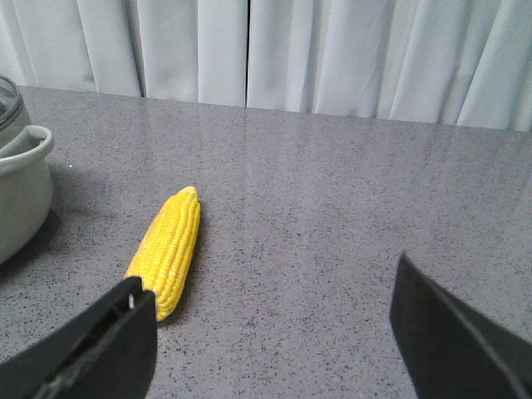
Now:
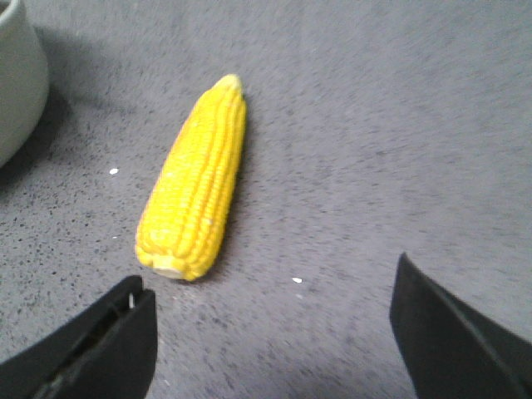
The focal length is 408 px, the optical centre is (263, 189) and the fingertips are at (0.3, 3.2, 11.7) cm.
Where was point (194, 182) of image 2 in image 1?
[164, 248]
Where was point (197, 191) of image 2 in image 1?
[166, 254]
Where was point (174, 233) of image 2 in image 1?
[150, 280]
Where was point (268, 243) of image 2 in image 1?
[217, 297]
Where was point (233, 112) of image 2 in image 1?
[191, 207]
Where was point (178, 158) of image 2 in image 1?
[151, 235]
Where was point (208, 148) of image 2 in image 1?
[174, 228]
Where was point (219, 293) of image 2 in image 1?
[181, 331]
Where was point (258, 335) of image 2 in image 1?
[210, 356]
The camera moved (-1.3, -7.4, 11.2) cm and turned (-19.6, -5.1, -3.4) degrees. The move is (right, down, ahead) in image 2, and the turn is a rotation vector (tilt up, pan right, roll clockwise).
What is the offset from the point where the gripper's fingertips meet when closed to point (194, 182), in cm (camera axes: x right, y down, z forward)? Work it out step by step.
Same point in image 1: (164, 248)
Lens distortion: small
Without the rotation = (164, 248) rotated by (19.6, 5.1, 3.4) degrees = (202, 102)
Shift in y = 102 − 182 = -80 px
Pixels from centre = 102 − 189 = -87 px
Depth = (focal length × move down − pixels from centre × move ahead) / shift = (408 × (-7.4) − (-87) × 11.2) / (-80) = (-3019.2 − (-974.4)) / (-80) = -2044.8 / (-80) = 25.6 cm
Right of the camera = (x − centre x) × depth / focal length = (194 − 263) × 25.6 / 408 = -4.3 cm
Down from the camera = (y − centre y) × depth / focal length = (182 − 189) × 25.6 / 408 = -0.4 cm
From the fingertips = (right, down, depth) − fingertips = (-4.3, -0.4, 25.6) − (0.3, 3.2, 11.7) = (-4.6, -3.6, 13.9) cm
Would the fingertips close on that exact spot? no
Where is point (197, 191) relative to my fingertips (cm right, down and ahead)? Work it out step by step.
Same point in image 1: (166, 254)
Lens distortion: small
Without the rotation = (166, 254) rotated by (19.6, 5.1, 3.4) degrees = (204, 108)
Shift in y = 108 − 191 = -83 px
Pixels from centre = 108 − 189 = -81 px
Depth = (focal length × move down − pixels from centre × move ahead) / shift = (408 × (-7.4) − (-81) × 11.2) / (-83) = (-3019.2 − (-907.2)) / (-83) = -2112 / (-83) = 25.4 cm
Right of the camera = (x − centre x) × depth / focal length = (197 − 263) × 25.4 / 408 = -4.1 cm
Down from the camera = (y − centre y) × depth / focal length = (191 − 189) × 25.4 / 408 = 0.1 cm
From the fingertips = (right, down, depth) − fingertips = (-4.1, 0.1, 25.4) − (0.3, 3.2, 11.7) = (-4.4, -3.1, 13.7) cm
Would the fingertips close on that exact spot? no
